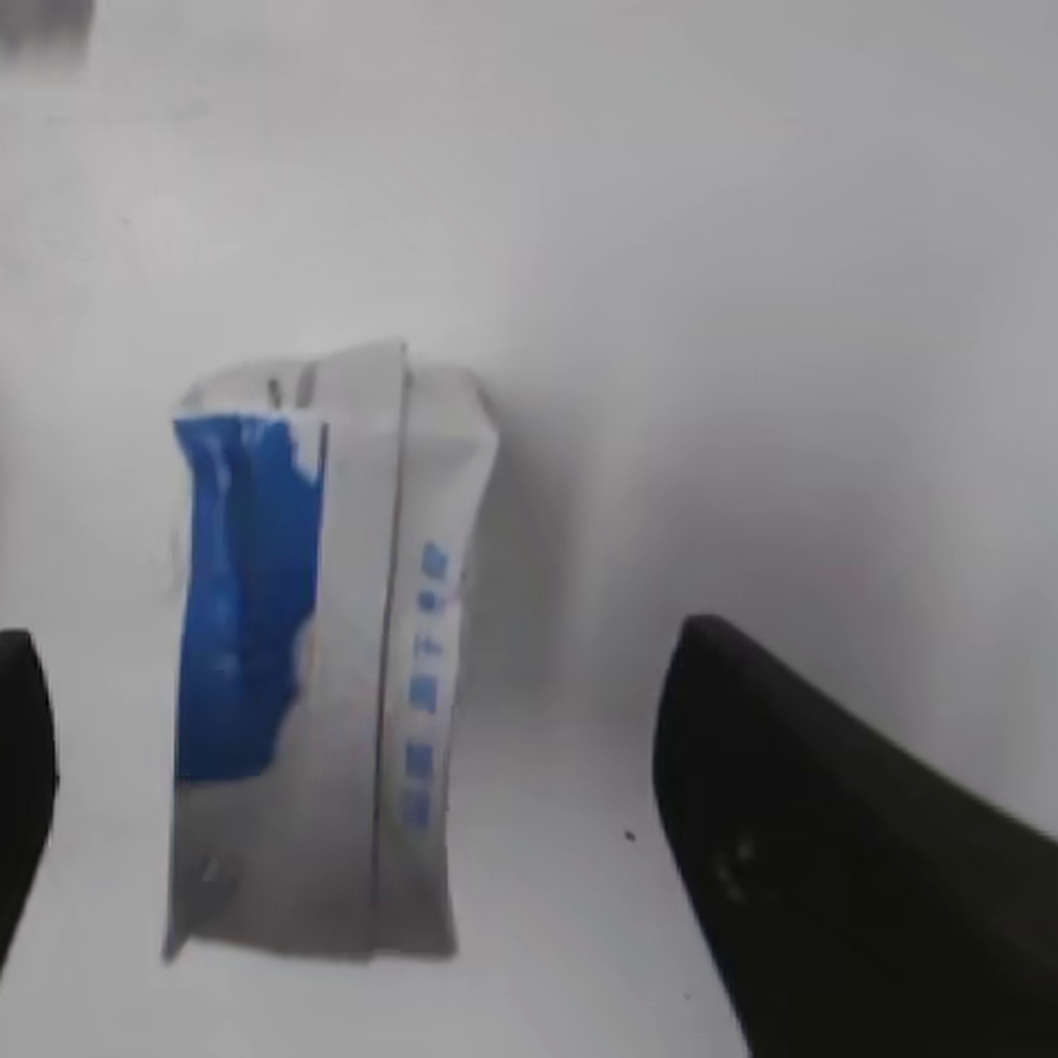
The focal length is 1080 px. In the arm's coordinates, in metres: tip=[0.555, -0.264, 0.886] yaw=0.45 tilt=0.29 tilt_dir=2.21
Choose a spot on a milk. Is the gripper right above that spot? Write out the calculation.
Milk: pixel (320, 664)
Going straight down, the gripper lands at: (361, 705)
Gap right in the image ≈ -0.004 m
Gap up in the image ≈ 0.005 m
Image right, in the arm's axes = (cos(yaw), sin(yaw)) = (cos(0.45), sin(0.45)) = (0.900, 0.435)
Image up, in the arm's axes = (-sin(yaw), cos(yaw)) = (-0.435, 0.900)
Move = gap right · image right + gap up · image up = -0.004 · (0.900, 0.435) + 0.005 · (-0.435, 0.900) = (-0.006, 0.003) m
Target = tip + move = (0.555, -0.264) + (-0.006, 0.003) = (0.549, -0.261) m
Distance to move = √((-0.006)² + 0.003²) = 0.007 m
Lined up (within 0.02 m)? 0.007 < 0.02, so yes
